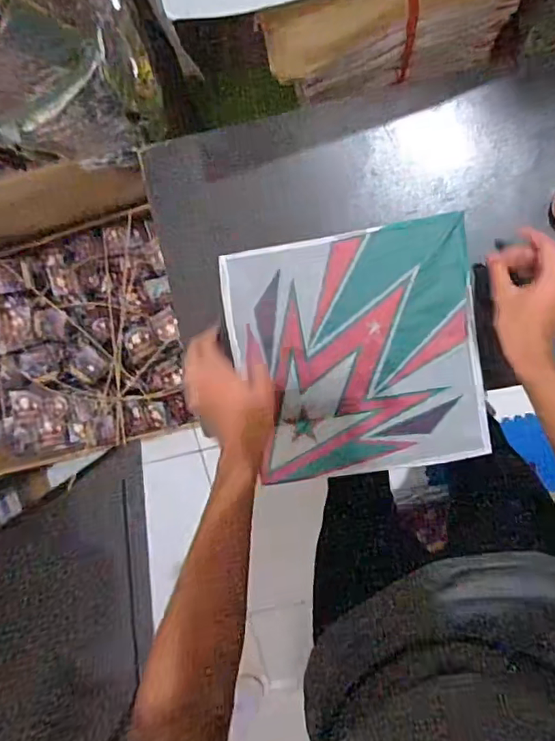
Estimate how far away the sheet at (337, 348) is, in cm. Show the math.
Opposite edges: (232, 364), (475, 331)
True size ≈ 32.0 cm
Size in pixels = √((475 − 232)² + (364 − 331)²) = 245 px
Focal length ≈ 530 px
Depth = focal length × true size ÷ size in pixels = 530 × 32.0 ÷ 245 = 69.2 cm
